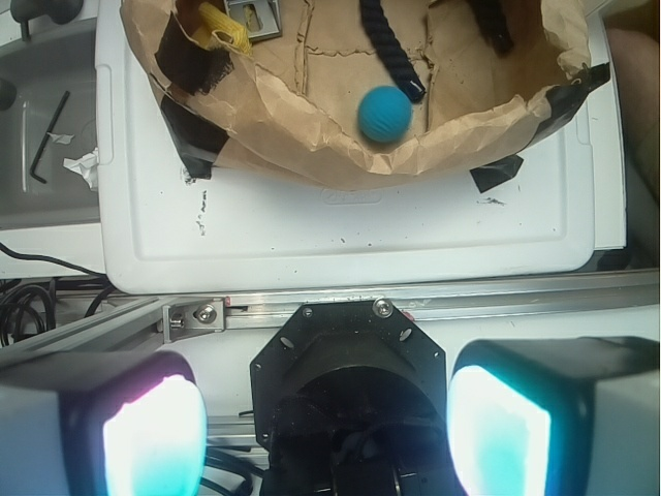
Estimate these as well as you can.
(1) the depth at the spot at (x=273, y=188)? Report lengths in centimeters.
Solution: 30.5
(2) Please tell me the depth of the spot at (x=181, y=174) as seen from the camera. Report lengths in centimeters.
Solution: 30.6
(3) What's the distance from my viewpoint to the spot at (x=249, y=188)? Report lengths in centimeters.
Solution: 30.5
